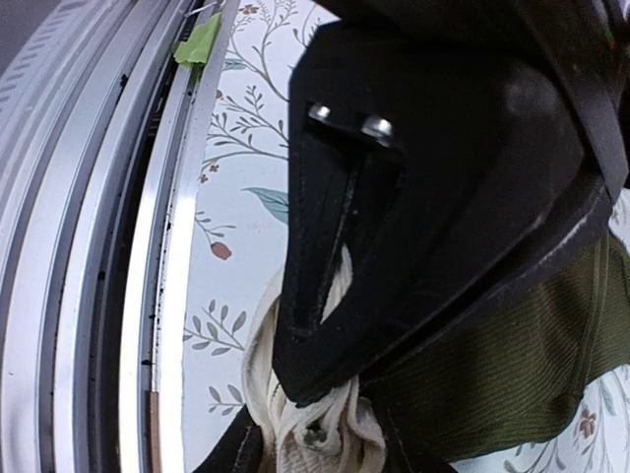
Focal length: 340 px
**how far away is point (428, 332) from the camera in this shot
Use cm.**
About 6.0 centimeters

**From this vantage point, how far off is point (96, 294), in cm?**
About 12.0 centimeters

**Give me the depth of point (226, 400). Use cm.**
About 10.2 centimeters

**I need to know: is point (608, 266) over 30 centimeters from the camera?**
No

